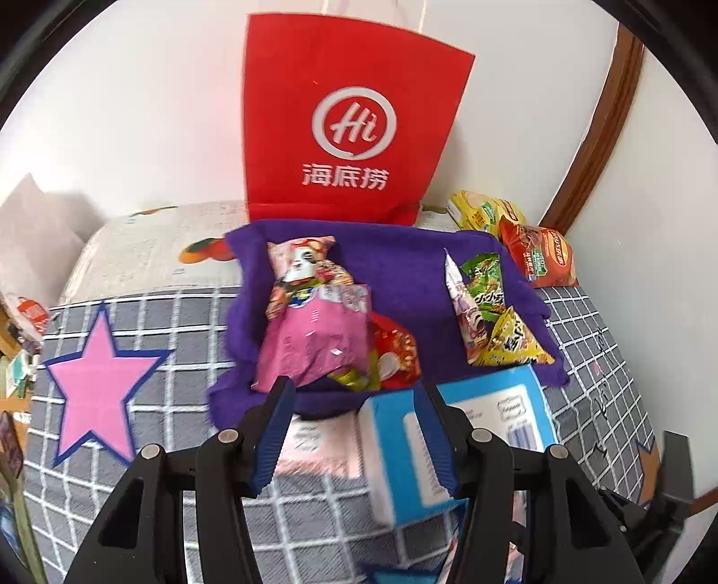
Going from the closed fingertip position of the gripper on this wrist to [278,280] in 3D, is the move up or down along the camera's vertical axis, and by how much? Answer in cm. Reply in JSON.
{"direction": "up", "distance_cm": 6.4}

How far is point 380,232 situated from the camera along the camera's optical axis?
0.326m

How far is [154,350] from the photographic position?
0.211m

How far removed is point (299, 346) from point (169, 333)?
0.143 metres

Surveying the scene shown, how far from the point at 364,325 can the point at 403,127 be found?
0.687 feet

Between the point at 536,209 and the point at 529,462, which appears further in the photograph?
the point at 536,209

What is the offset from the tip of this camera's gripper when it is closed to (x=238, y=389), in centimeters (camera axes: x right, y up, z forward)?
(-8.0, -1.8, 4.3)

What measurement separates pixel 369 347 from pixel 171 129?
1.268 ft

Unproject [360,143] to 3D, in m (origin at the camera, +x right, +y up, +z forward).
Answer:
(0.006, 0.177, 0.250)

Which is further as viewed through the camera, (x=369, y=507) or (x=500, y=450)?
(x=369, y=507)

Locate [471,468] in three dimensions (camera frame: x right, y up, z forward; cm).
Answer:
(3.4, -4.5, 6.5)

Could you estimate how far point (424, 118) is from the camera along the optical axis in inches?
9.22

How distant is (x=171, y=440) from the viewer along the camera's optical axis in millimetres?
170

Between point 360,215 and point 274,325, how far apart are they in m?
0.198

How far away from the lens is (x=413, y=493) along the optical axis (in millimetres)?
138

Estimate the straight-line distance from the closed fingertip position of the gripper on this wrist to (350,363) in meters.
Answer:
0.072

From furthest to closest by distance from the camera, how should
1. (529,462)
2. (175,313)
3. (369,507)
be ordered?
(175,313) > (369,507) > (529,462)

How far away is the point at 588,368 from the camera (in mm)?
294

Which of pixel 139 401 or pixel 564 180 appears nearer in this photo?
pixel 139 401

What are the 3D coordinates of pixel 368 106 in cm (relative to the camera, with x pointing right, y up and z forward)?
(1.3, 20.1, 21.5)

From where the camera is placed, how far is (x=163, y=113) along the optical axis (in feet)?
0.753

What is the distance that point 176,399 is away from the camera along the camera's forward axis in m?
0.192

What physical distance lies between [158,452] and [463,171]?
1.796 feet

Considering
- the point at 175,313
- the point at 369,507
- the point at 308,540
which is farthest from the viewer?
the point at 175,313

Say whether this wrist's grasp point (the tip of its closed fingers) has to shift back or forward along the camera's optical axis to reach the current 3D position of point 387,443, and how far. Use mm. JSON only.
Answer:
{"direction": "forward", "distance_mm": 25}

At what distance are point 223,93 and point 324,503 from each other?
457 millimetres

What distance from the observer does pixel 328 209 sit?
1.038ft
